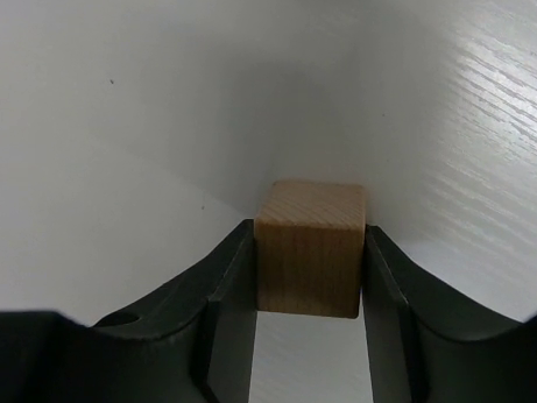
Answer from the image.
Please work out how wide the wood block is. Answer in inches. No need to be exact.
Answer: 1 inch.
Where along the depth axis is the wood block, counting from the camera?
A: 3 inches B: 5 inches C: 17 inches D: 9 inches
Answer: B
